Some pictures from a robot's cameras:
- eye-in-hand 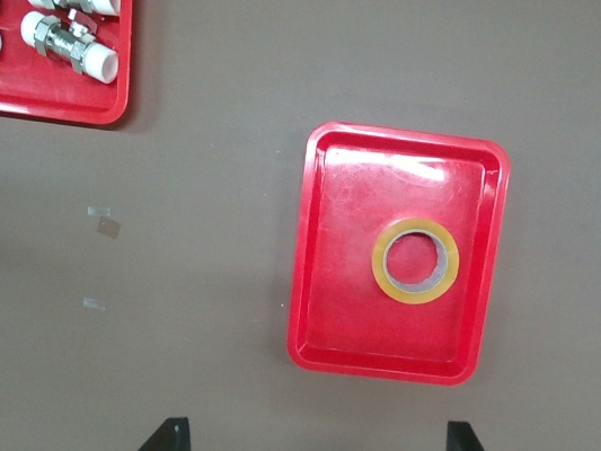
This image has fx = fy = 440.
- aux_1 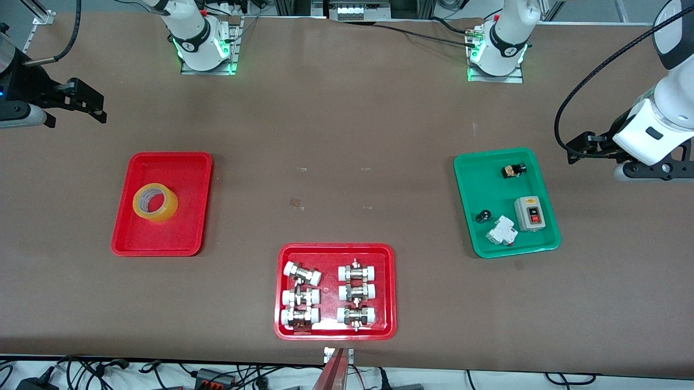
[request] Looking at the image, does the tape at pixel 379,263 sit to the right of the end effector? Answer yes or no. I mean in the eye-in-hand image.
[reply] yes
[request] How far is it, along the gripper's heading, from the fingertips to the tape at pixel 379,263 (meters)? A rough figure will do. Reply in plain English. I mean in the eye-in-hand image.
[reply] Depth-wise, along the approach, the tape at pixel 379,263 lies in front of the fingers by 0.41 metres.
